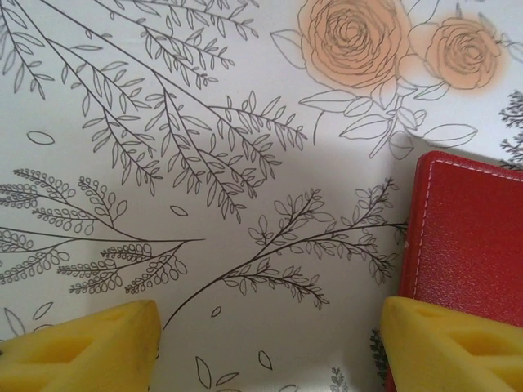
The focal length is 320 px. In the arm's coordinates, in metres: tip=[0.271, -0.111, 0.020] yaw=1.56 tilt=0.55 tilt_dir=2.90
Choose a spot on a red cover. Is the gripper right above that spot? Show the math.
Red cover: at (469, 229)
Where the gripper would land: (266, 305)
Error right in the picture: about 0.065 m
Error up in the picture: about 0.023 m
Picture right, in the arm's axes = (cos(yaw), sin(yaw)) = (cos(1.56), sin(1.56)) = (0.011, 1.000)
Picture up, in the arm's axes = (-sin(yaw), cos(yaw)) = (-1.000, 0.011)
Move = error right * picture right + error up * picture up = 0.065 * (0.011, 1.000) + 0.023 * (-1.000, 0.011) = (-0.022, 0.065) m
Target = tip + move = (0.271, -0.111) + (-0.022, 0.065) = (0.249, -0.046) m
Length of the move = sqrt((-0.022)^2 + 0.065^2) = 0.069 m
Lined up (within 0.02 m)? 0.069 >= 0.02, so no
